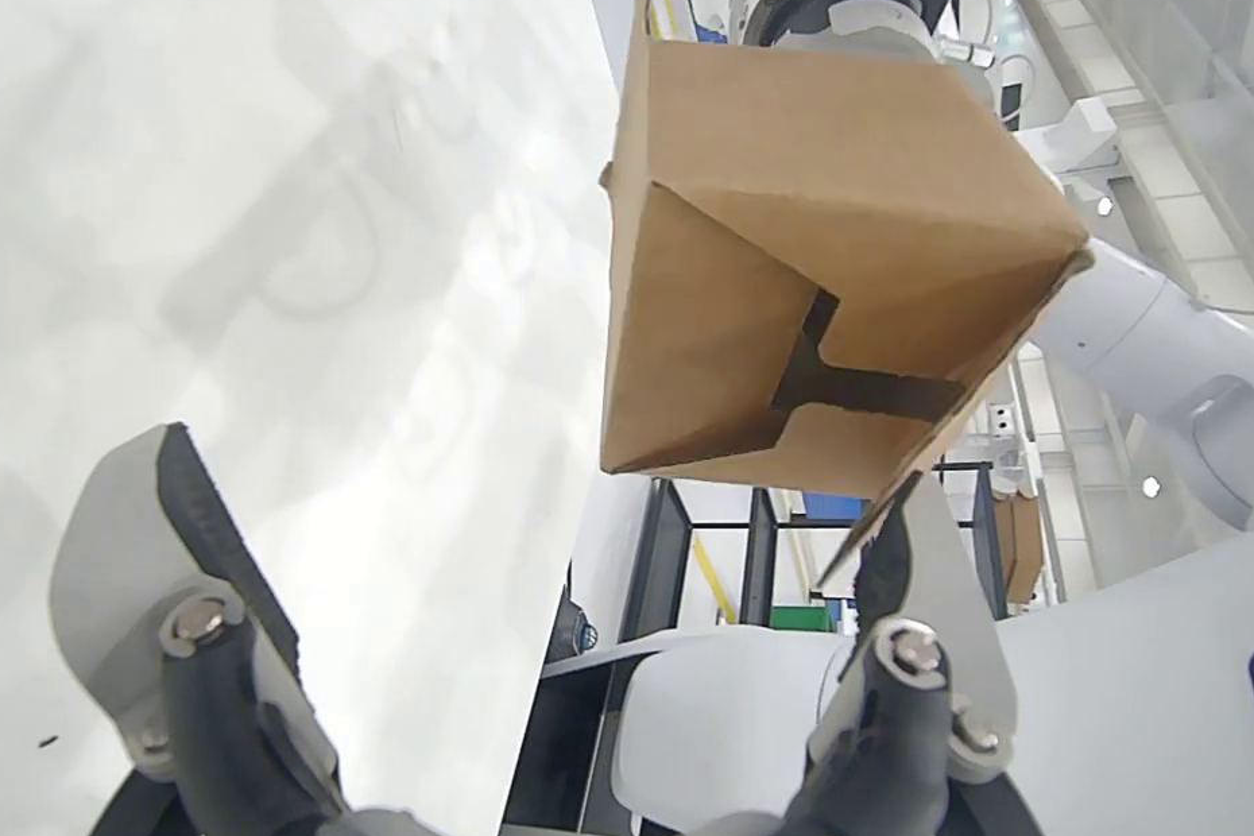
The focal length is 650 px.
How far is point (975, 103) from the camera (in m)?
0.145
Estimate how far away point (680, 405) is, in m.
0.155
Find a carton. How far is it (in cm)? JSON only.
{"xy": [811, 260], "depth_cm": 12.0}
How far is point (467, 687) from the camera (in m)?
0.351
